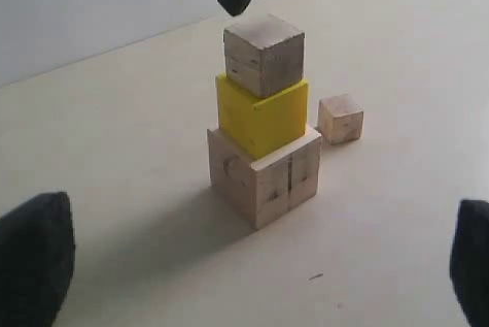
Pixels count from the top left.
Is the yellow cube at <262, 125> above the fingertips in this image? Yes.
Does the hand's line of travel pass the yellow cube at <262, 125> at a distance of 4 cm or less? no
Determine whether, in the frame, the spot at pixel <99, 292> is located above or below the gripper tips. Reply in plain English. In the frame, the spot at pixel <99, 292> is below the gripper tips.
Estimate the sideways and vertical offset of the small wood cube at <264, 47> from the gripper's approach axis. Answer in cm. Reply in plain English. The in-plane displacement from the gripper axis to the small wood cube at <264, 47> amounts to 0.1 cm to the left and 3.2 cm down.
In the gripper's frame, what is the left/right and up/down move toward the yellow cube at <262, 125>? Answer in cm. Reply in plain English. The sideways and vertical offset from the gripper's axis to the yellow cube at <262, 125> is 0.3 cm to the left and 10.2 cm down.
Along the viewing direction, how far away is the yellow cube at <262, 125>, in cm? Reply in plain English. Seen from the camera, the yellow cube at <262, 125> lies at a depth of 43.3 cm.
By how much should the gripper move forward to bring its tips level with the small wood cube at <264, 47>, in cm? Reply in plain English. The axial distance from the jaws to the small wood cube at <264, 47> is 28.9 cm.
